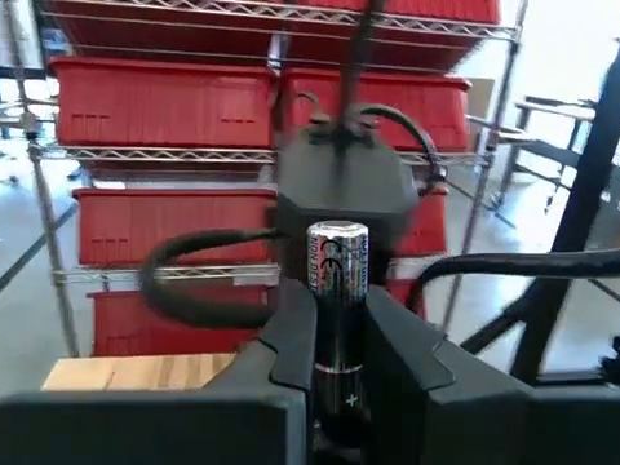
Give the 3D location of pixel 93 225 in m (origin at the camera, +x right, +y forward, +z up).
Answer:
(-0.551, 1.049, 0.018)

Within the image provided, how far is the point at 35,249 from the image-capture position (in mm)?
2437

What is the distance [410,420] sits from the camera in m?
0.07

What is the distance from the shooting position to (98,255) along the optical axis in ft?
3.46

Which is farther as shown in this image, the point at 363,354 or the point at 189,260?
the point at 189,260

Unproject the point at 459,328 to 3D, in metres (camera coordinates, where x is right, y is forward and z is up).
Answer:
(0.693, 1.952, -0.448)

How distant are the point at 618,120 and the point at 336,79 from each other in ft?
2.17

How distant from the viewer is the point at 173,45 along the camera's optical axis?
925 mm

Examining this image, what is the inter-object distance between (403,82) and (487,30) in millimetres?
215

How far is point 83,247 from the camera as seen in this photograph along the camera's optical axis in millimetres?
1043

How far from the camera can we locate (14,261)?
2.28 m

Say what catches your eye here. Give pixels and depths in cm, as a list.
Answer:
- battery (337, 277): 9.6 cm

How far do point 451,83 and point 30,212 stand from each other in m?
2.97

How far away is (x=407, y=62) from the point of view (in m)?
1.03

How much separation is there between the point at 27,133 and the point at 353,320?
94.7 cm

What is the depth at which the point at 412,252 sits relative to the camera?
125.2 cm

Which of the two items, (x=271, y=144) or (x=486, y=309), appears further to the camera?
(x=486, y=309)

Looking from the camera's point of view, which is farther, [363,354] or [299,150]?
[299,150]
